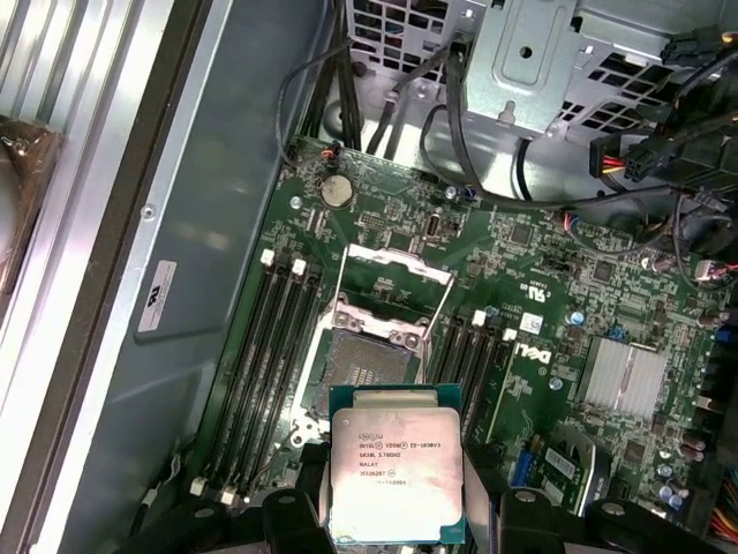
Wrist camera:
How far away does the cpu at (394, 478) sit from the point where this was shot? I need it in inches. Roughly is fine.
6
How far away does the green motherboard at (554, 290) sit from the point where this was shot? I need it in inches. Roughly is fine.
12
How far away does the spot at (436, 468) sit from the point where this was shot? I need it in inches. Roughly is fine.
6
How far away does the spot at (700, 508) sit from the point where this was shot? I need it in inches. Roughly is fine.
11
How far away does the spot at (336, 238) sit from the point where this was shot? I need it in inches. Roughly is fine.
12
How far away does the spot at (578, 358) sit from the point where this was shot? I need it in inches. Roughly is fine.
12
